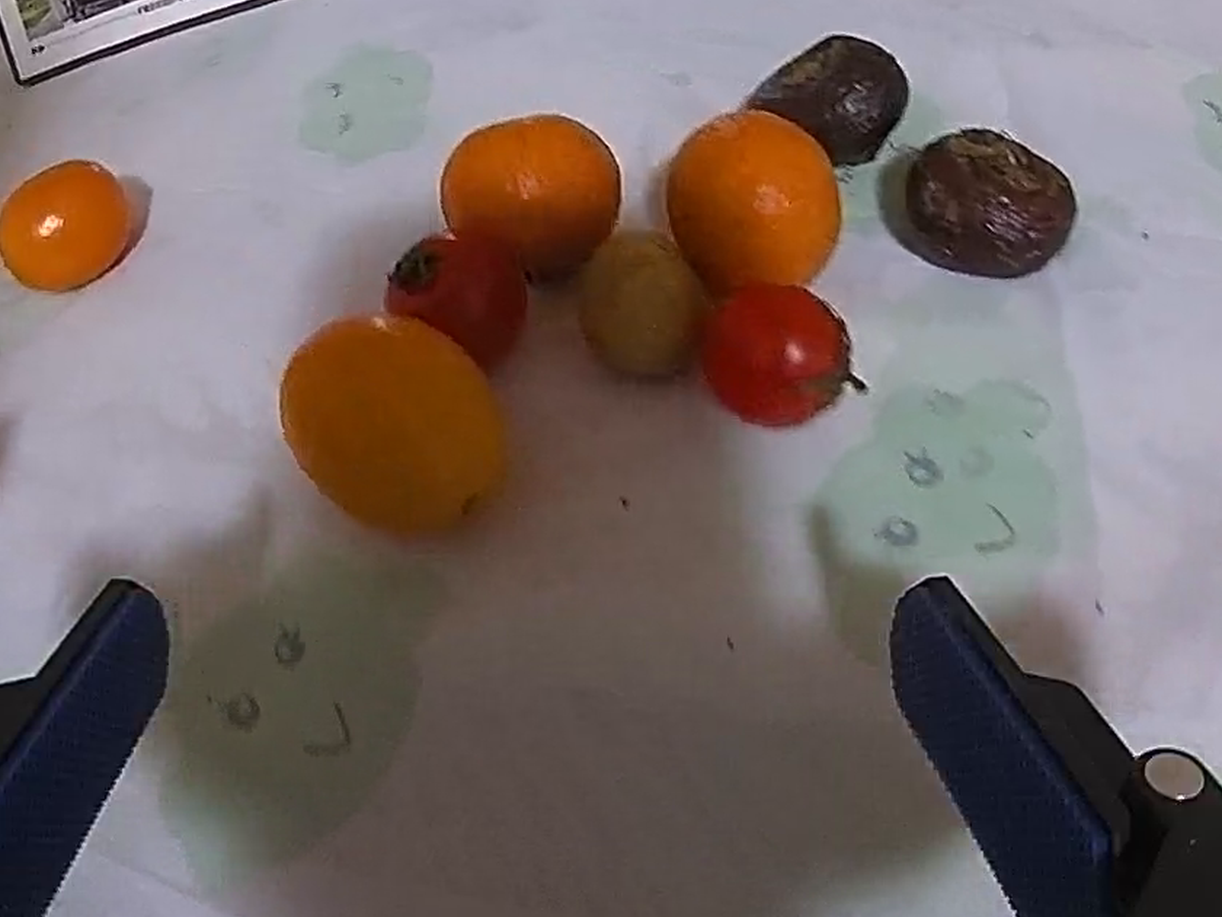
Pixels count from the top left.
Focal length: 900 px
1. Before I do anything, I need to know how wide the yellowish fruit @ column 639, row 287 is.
Close to 2.5 cm.
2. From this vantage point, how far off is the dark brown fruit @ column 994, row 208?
17.0 cm or so.
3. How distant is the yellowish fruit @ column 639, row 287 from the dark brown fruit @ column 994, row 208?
8.1 cm or so.
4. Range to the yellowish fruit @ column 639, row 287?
That's 16.9 cm.
